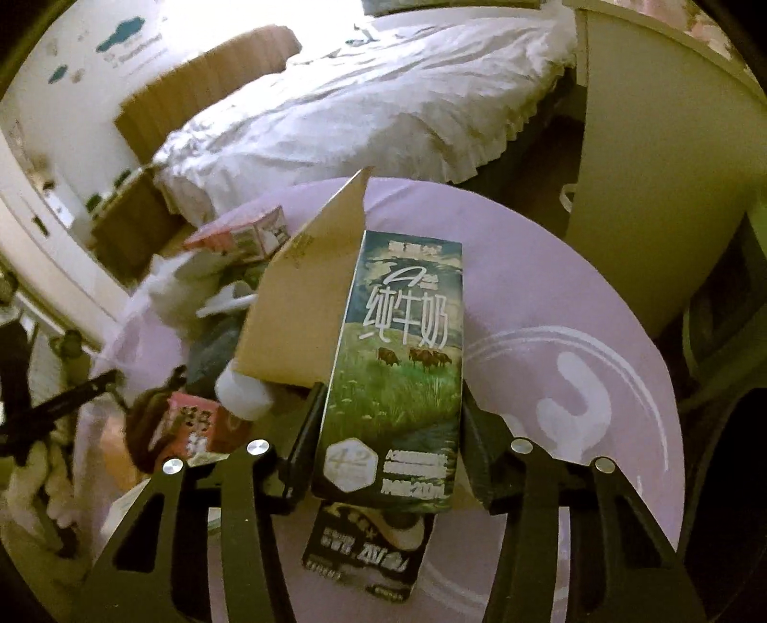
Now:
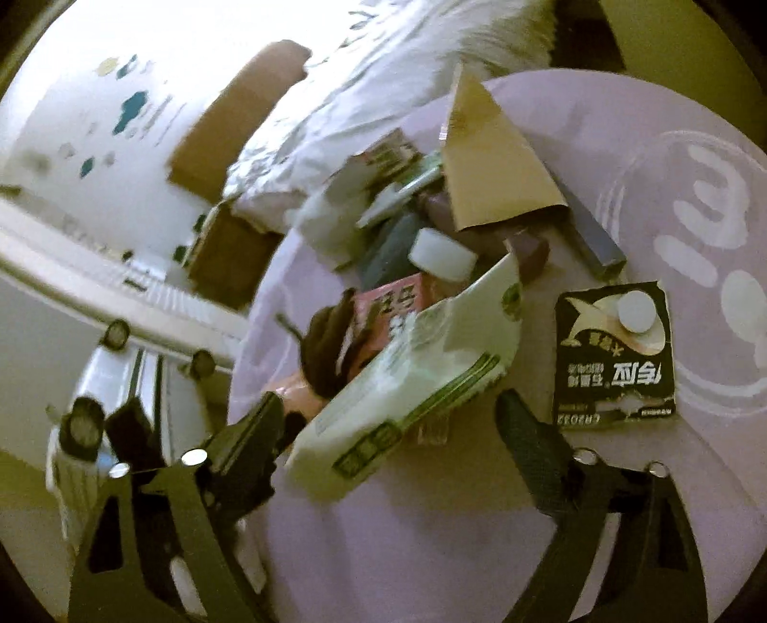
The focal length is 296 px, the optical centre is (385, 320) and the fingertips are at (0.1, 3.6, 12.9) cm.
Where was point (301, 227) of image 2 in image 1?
[149, 294]
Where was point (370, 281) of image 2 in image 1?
[193, 374]
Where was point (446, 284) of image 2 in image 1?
[239, 421]
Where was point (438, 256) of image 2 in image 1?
[234, 396]
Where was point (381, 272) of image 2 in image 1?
[200, 373]
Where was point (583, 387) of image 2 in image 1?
[332, 549]
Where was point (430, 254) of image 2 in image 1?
[227, 391]
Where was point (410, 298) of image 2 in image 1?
[206, 424]
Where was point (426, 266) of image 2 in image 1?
[223, 401]
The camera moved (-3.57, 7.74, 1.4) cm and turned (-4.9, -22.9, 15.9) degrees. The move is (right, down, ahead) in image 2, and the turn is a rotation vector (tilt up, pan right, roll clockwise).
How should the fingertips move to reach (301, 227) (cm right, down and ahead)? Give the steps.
Same point in image 1: (149, 294)
Lens distortion: too large to triangulate
Depth ≈ 22.3 cm
Right of the camera ≈ -6.8 cm
Down from the camera ≈ -7.5 cm
Offset = (right, down, depth) - fingertips = (-6.8, -7.5, 22.3) - (0.1, 3.6, 12.9) = (-6.9, -11.1, 9.4) cm
Between the fingers? no
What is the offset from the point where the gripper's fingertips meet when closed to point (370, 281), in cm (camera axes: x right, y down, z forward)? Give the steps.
Same point in image 1: (193, 374)
Lens distortion: too large to triangulate
Depth ≈ 20.4 cm
Right of the camera = (x - centre x) * depth / focal length = (370 - 385) * 20.4 / 296 = -1.0 cm
Down from the camera = (y - centre y) * depth / focal length = (281 - 320) * 20.4 / 296 = -2.7 cm
Offset = (right, down, depth) - fingertips = (-1.0, -2.7, 20.4) - (0.1, 3.6, 12.9) = (-1.1, -6.3, 7.5) cm
Between the fingers? no
